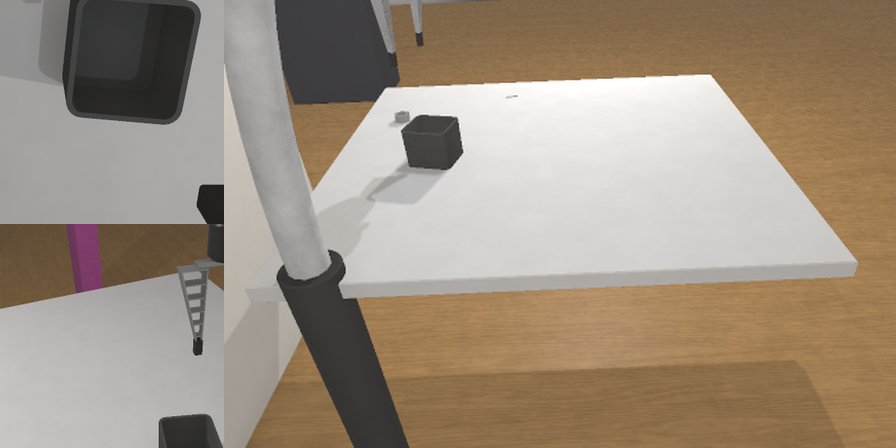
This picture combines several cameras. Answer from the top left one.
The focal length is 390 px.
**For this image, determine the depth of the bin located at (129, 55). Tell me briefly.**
Somewhere near 355 mm.

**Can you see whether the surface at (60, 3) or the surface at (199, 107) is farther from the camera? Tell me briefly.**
The surface at (199, 107), by depth.

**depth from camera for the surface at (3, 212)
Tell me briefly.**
Roughly 395 mm from the viewpoint.

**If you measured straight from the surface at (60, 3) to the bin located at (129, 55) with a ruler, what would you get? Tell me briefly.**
Approximately 76 mm.

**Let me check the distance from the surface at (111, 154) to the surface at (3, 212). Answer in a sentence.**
It comes to 126 mm.

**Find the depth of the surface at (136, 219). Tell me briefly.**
About 420 mm from the camera.

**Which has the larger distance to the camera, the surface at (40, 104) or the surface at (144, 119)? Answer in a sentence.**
That would be the surface at (40, 104).

